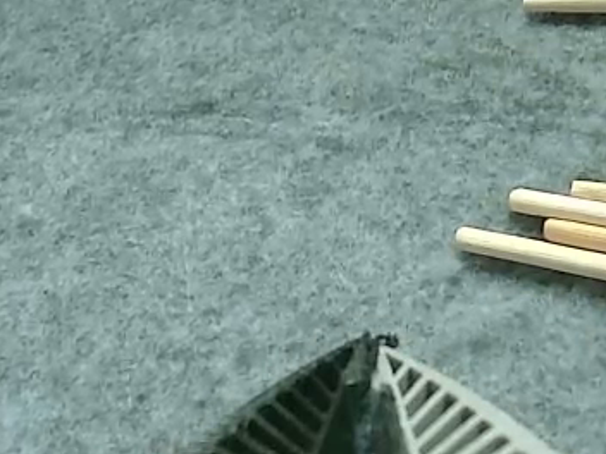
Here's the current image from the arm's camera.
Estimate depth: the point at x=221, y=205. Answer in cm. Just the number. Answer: 21.1
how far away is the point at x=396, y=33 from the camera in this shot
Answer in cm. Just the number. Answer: 21.6
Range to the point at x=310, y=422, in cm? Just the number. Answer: 10.8
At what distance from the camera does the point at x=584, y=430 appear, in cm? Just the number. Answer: 15.4
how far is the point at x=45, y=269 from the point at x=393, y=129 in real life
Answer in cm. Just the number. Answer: 10.2
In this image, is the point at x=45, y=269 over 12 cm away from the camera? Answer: Yes
